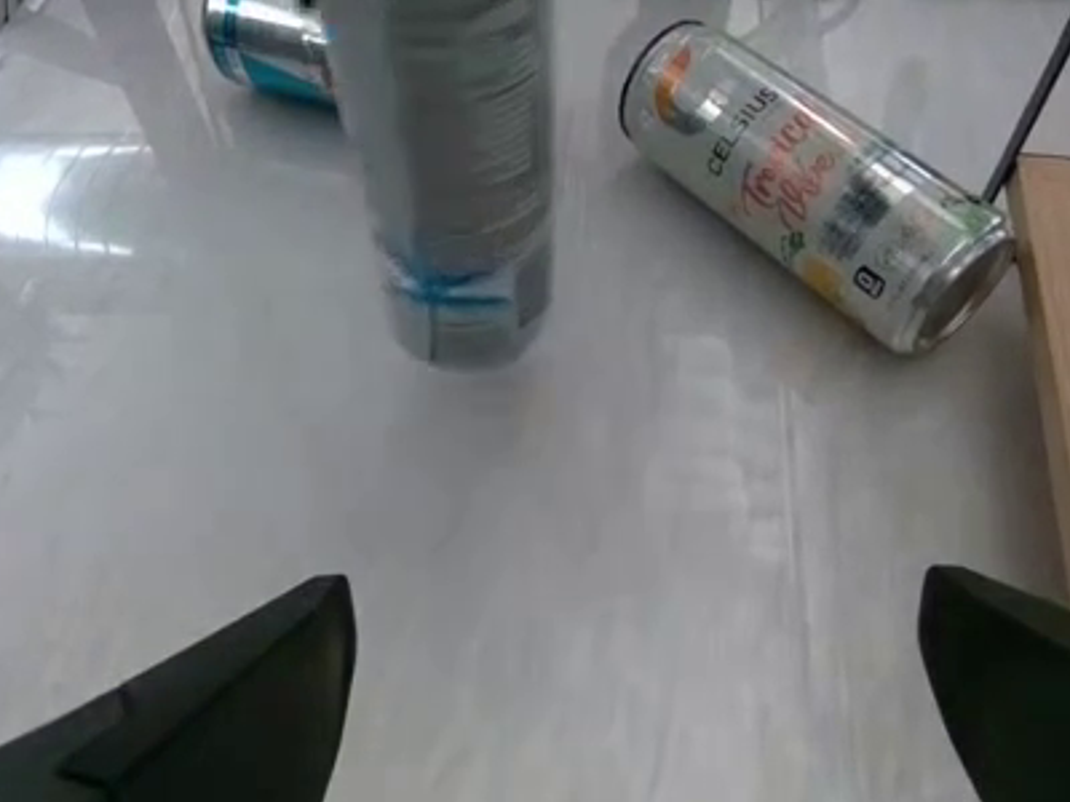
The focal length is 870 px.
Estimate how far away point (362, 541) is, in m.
0.287
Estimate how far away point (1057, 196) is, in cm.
30.4
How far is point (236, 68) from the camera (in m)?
0.392
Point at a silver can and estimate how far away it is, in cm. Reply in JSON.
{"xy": [819, 185], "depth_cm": 30.1}
